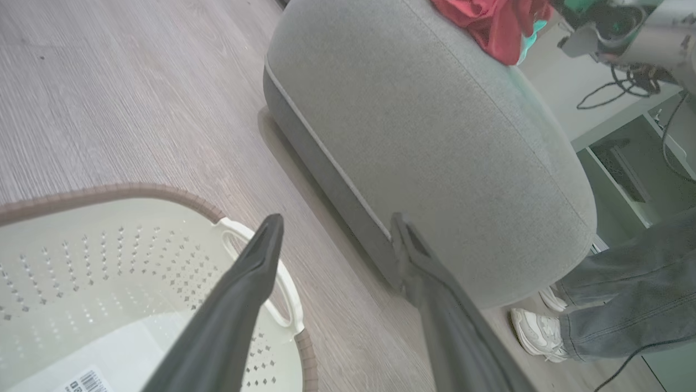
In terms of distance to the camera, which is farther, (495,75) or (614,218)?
(614,218)

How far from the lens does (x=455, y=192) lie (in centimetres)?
37.1

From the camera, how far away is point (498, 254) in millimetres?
368

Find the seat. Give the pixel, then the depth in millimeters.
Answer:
(435, 136), 364 millimeters

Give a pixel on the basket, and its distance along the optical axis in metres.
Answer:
(103, 264), 0.239 metres

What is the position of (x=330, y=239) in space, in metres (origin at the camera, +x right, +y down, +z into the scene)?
(-0.036, 0.083, 0.523)

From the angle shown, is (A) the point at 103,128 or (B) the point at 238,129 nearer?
(A) the point at 103,128

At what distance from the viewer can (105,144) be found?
1.142ft

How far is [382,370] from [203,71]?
2.137 feet

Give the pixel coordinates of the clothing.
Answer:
(491,19)

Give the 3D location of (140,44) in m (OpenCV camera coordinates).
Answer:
(-0.380, -0.278, 0.466)

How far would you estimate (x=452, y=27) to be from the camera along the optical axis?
1.174ft

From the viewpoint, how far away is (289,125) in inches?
19.47

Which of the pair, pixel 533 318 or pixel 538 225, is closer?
pixel 538 225

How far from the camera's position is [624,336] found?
0.645m

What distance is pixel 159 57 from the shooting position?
479 millimetres

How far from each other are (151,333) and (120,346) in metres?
0.027

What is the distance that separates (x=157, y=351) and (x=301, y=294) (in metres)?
0.196

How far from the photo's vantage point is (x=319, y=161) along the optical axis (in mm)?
476

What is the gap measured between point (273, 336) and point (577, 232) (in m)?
0.373
